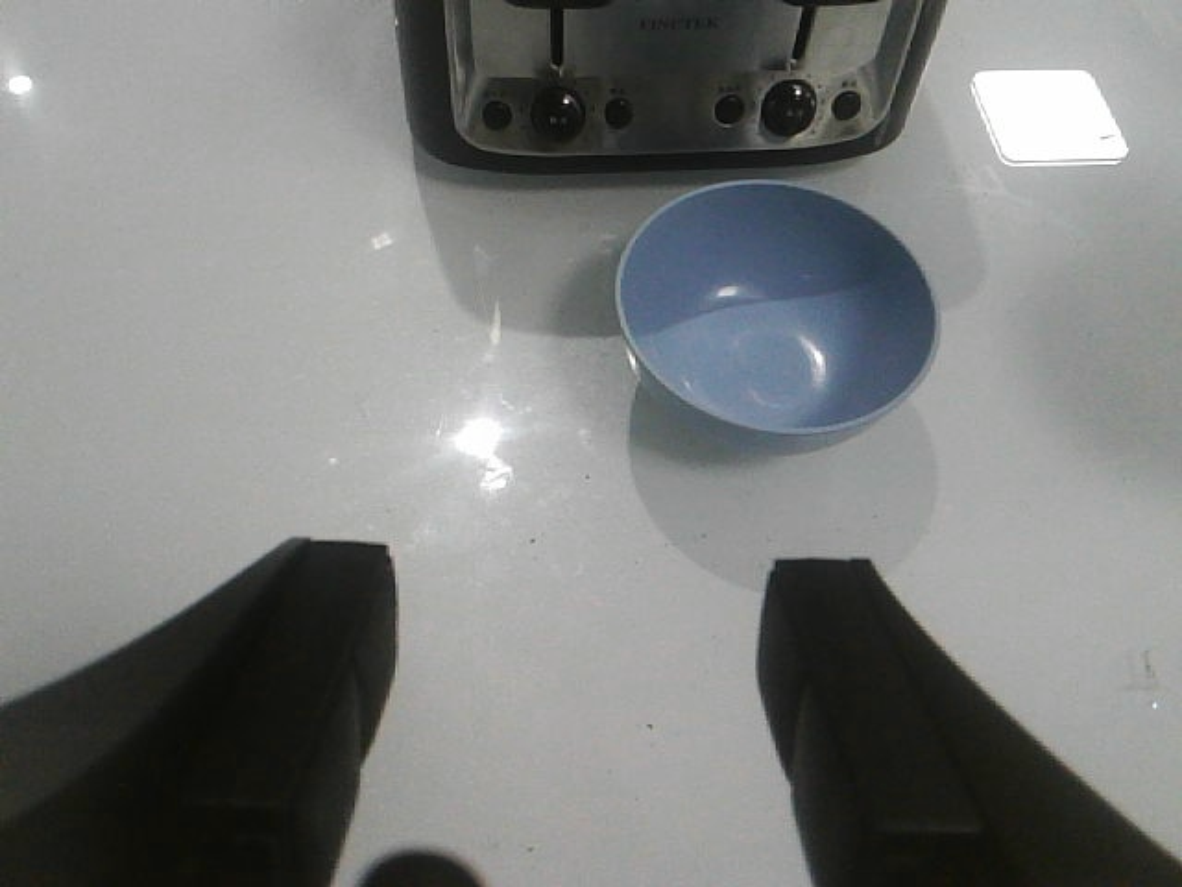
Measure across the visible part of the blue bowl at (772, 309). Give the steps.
Real size ≈ 13.3 cm
Opposite edges: (619, 266), (932, 355)
Size in pixels = √((932 - 619)² + (355 - 266)²) = 325 px
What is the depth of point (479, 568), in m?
0.371
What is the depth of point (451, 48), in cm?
42.1
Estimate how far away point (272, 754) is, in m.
0.081
